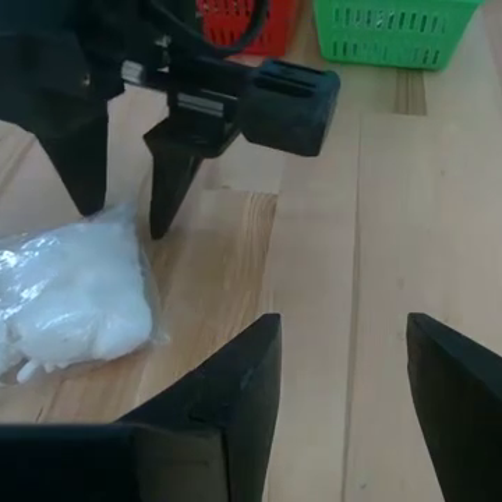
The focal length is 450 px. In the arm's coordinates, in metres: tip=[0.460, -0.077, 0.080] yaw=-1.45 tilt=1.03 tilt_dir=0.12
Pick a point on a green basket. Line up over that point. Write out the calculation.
Green basket: pixel (400, 34)
Spot straight below the gripper: (337, 443)
Error right in the picture ≈ 0.050 m
Error up in the picture ≈ 0.249 m
Picture right, in the arm's axes = (cos(yaw), sin(yaw)) = (cos(-1.45), sin(-1.45)) = (0.121, -0.993)
Picture up, in the arm's axes = (-sin(yaw), cos(yaw)) = (0.993, 0.121)
Move = error right · picture right + error up · picture up = 0.050 · (0.121, -0.993) + 0.249 · (0.993, 0.121) = (0.253, -0.020) m
New position = tip + move = (0.460, -0.077) + (0.253, -0.020) = (0.713, -0.097) m
Distance to move = √(0.253² + (-0.020)²) = 0.254 m
Lined up to begin with (within 0.02 m)? 0.254 ≥ 0.02, so no
